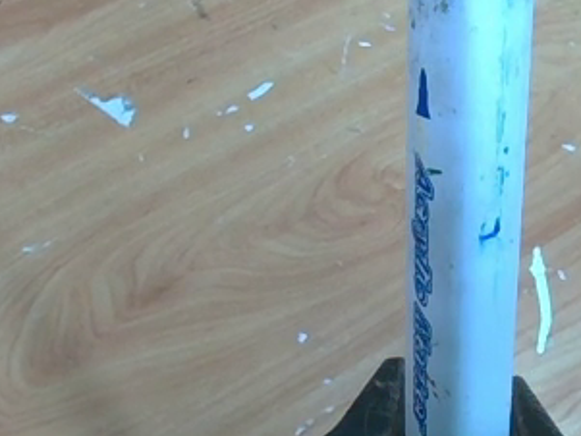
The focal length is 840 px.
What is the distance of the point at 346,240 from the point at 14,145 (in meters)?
0.095

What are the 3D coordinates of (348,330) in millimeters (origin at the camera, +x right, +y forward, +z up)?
(17, 237, -32)

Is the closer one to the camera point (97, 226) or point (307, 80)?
point (97, 226)

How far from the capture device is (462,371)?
0.087m

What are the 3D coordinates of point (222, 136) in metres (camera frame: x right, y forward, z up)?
(-0.018, 0.258, 0.024)

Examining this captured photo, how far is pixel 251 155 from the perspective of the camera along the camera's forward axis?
25.6 centimetres

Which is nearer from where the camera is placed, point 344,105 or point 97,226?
point 97,226

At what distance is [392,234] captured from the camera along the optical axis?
0.249 m

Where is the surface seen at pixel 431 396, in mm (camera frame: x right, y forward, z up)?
(16, 90, -20)

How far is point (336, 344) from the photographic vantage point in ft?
0.771

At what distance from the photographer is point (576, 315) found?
24.3 centimetres

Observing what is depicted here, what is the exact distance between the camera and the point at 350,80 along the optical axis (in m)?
0.269

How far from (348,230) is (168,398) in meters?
0.069

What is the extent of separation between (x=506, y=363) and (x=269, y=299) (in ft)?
0.501

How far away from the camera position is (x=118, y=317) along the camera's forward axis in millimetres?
235

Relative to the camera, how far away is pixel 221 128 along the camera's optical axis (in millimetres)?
259

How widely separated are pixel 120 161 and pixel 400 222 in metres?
0.081

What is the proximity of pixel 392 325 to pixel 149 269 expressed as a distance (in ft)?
0.226

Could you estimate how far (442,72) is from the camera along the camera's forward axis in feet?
0.257

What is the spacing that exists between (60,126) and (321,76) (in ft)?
0.252
